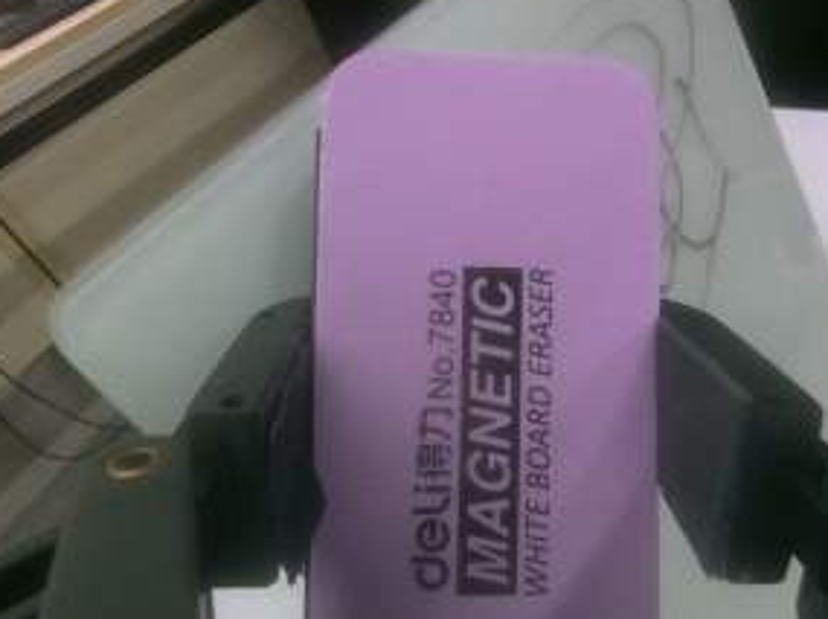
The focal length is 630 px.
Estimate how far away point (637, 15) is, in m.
0.175
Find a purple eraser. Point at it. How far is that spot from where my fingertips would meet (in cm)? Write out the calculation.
Where the fingertips would meet: pixel (469, 347), depth ≈ 11.4 cm
Purple eraser: pixel (486, 294), depth ≈ 8.9 cm
Forward = object depth - fingertip depth = 8.9 - 11.4 = -2.5 cm
Right of the fingertips ≈ 0.0 cm
Down from the fingertips ≈ -0.9 cm
Total distance = √(forward² + right² + down²) = √((-2.5)² + 0.0² + (-0.9)²) = 2.7 cm
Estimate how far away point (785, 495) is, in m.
0.071
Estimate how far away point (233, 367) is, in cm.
7.7
